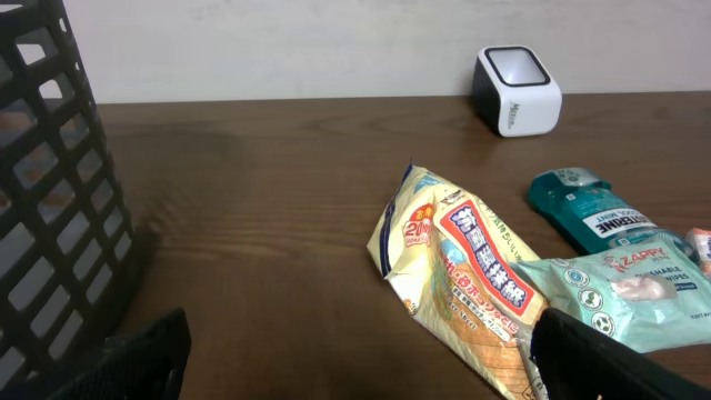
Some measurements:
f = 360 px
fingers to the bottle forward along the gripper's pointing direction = 19.4 centimeters
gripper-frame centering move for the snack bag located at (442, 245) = right 5.9 centimeters, then down 6.7 centimeters
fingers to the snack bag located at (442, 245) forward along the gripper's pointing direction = 14.2 centimeters
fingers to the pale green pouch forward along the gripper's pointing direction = 10.4 centimeters
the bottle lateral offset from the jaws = right 20.3 centimeters
